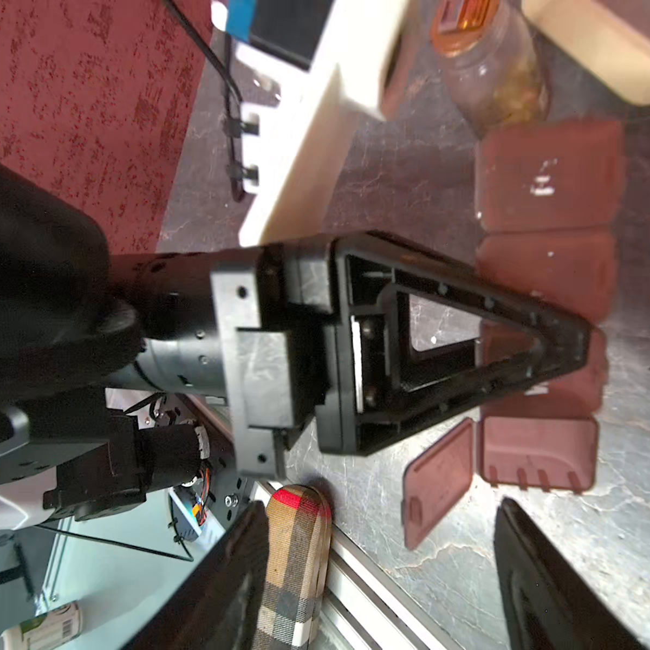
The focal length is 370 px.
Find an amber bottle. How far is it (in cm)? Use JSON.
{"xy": [493, 72], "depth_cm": 20.2}
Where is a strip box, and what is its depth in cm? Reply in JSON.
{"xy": [545, 186], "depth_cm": 10.8}
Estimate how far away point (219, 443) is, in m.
0.414
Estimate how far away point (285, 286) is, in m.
0.106
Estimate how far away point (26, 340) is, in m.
0.105
